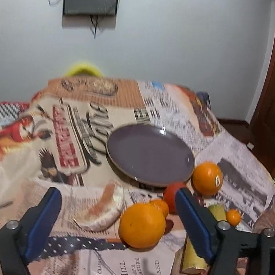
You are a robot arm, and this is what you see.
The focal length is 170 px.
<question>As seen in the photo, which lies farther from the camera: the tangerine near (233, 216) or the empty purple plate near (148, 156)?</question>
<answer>the empty purple plate</answer>
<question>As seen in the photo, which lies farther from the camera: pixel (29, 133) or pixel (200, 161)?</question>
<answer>pixel (200, 161)</answer>
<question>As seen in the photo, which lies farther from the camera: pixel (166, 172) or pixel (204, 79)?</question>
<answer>pixel (204, 79)</answer>
